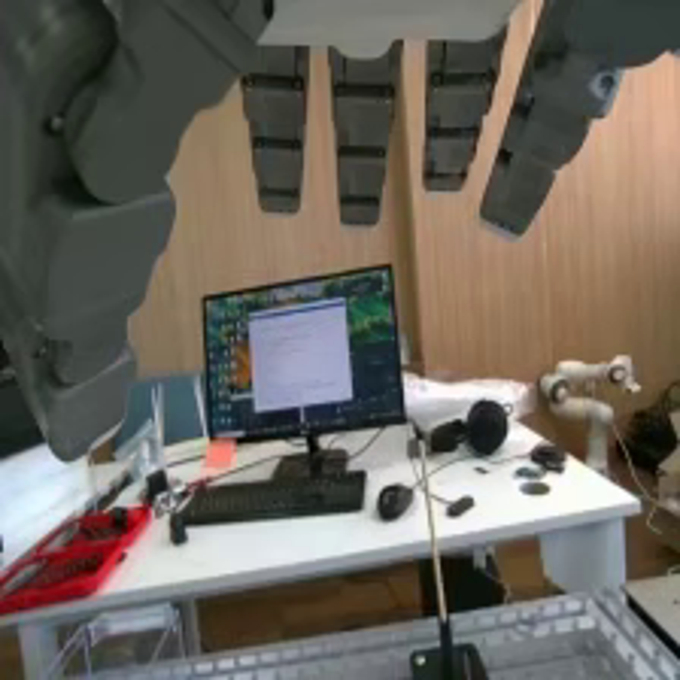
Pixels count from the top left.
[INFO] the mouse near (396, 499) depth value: 83.7 cm
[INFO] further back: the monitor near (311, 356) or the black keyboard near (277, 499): the monitor
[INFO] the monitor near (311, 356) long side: 51.8 cm
